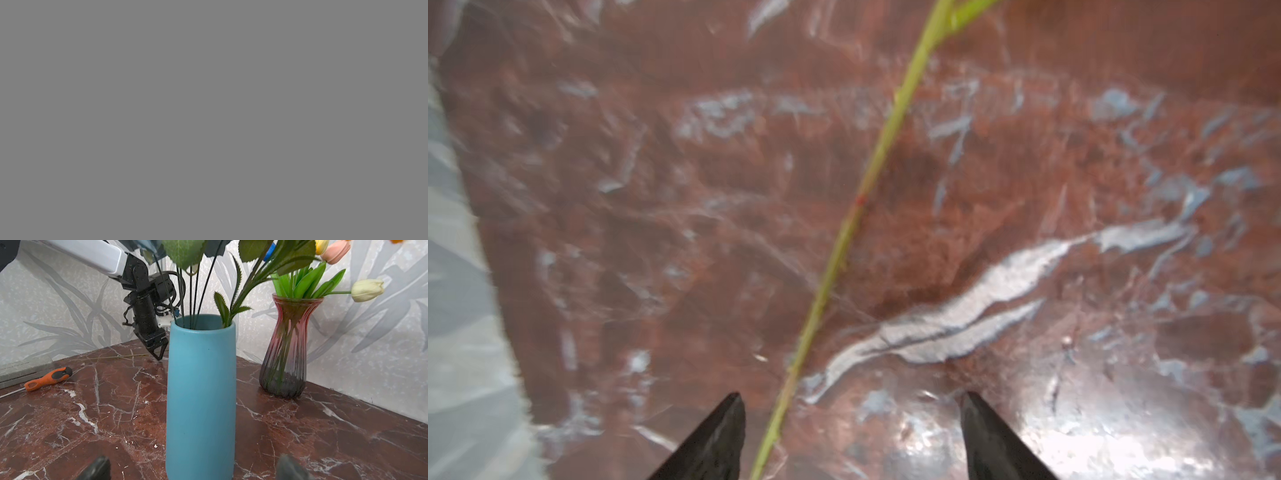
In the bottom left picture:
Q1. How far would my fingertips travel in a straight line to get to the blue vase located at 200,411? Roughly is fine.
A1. approx. 13 cm

